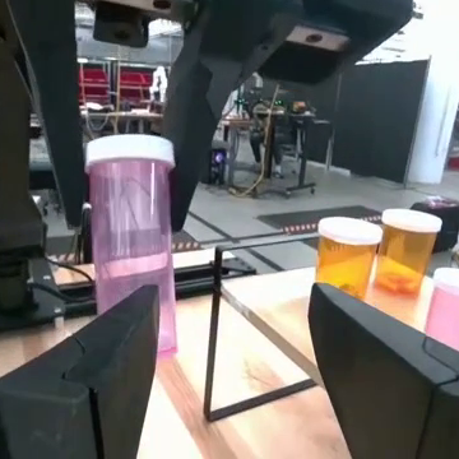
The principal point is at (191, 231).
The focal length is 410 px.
### position of the pink bottle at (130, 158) wrt camera, x forward, y left, z up, units cm?
(11.6, 1.9, 2.0)

